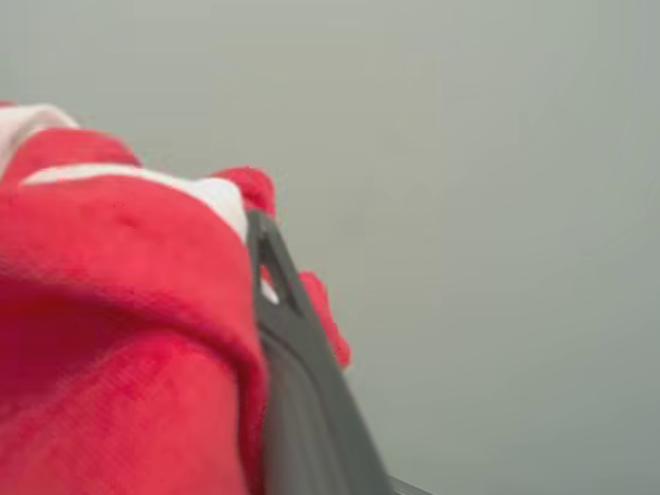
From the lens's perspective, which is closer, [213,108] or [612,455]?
[213,108]

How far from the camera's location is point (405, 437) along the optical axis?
720mm

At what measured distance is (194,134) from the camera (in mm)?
618

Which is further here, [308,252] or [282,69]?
[308,252]

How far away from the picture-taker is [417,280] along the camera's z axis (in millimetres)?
636

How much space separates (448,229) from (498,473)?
287 mm

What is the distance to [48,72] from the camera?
24.48 inches

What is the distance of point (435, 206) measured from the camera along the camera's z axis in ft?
1.97

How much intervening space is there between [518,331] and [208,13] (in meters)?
0.44

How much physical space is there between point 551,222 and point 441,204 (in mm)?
95

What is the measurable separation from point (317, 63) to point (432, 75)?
10.6cm

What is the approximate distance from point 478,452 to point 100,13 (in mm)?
626

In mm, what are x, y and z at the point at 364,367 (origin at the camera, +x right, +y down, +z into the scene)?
(35, 132, 694)

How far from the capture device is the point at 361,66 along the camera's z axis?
1.818 feet

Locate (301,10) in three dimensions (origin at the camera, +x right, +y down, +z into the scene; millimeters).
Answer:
(-24, -223, 540)

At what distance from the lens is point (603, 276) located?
596mm

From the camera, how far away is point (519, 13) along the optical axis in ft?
1.68

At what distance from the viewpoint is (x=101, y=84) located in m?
0.62

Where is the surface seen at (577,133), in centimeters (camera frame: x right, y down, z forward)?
(21.0, -10.0, 54.7)

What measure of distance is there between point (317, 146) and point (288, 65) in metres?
0.09
